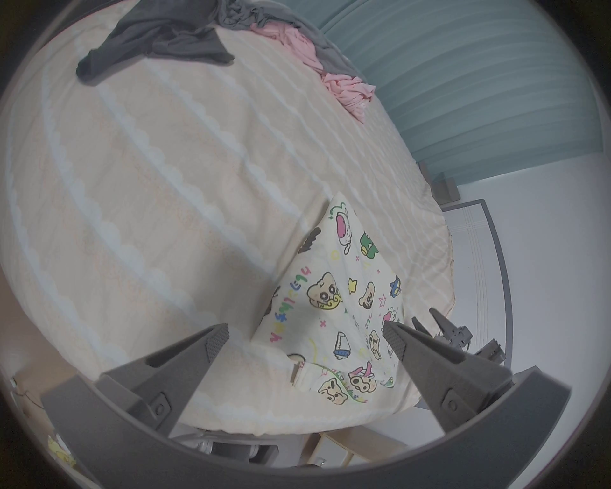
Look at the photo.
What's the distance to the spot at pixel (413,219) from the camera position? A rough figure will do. approximately 58 cm
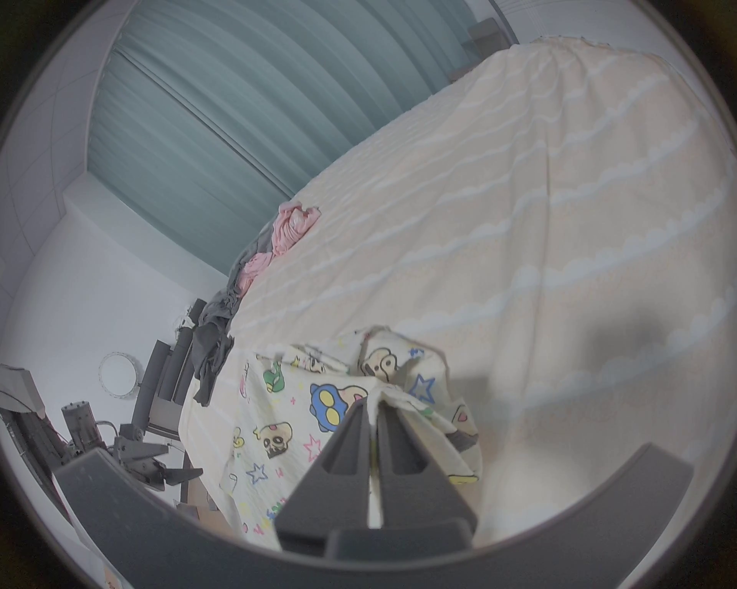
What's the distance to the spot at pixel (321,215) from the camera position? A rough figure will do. approximately 55 cm
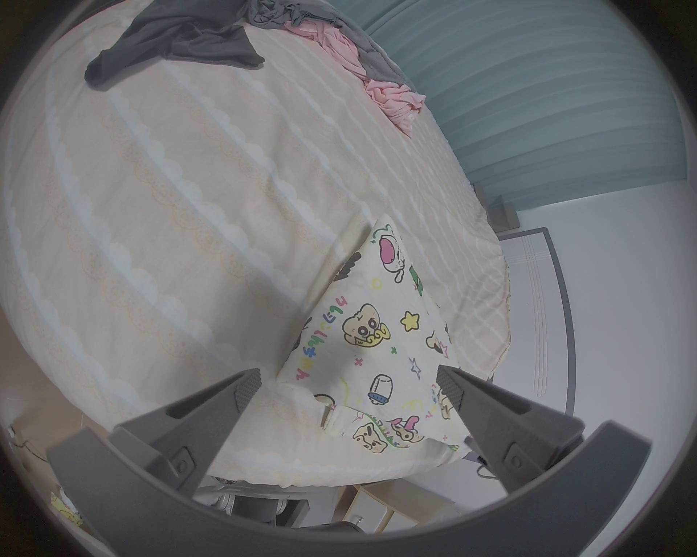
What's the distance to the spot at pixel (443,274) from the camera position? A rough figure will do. approximately 42 cm
